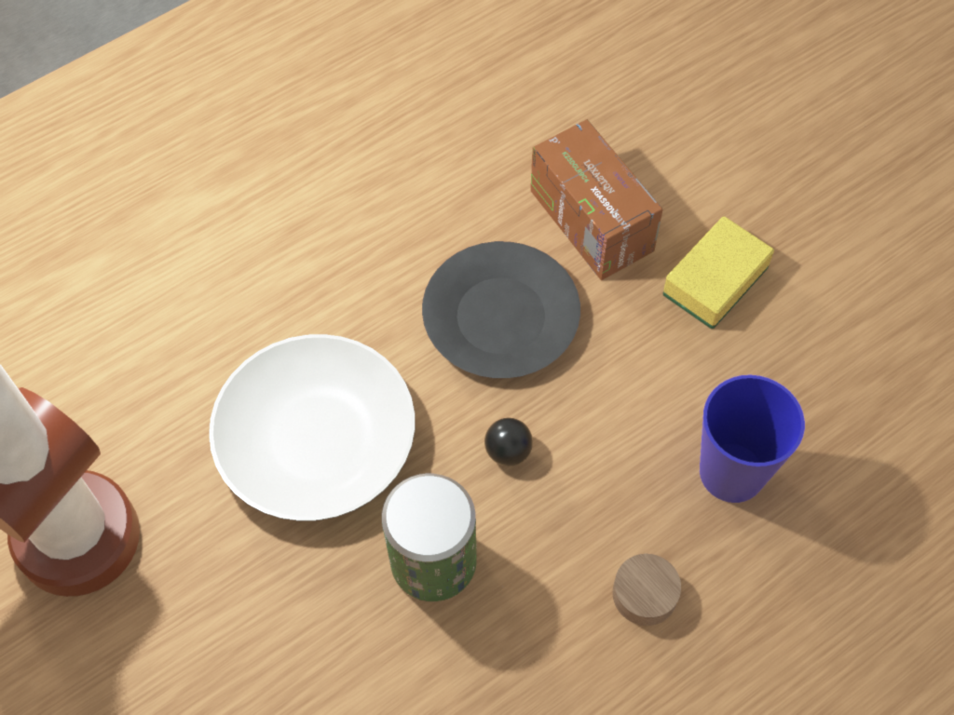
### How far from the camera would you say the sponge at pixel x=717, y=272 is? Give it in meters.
about 1.23 m

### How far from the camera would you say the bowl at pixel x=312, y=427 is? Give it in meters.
about 1.19 m

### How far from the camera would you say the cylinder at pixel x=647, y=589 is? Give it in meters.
about 1.09 m

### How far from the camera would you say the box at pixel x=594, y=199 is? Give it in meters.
about 1.22 m

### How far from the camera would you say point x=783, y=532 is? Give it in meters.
about 1.14 m

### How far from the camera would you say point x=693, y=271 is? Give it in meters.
about 1.23 m

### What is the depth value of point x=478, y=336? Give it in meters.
about 1.23 m

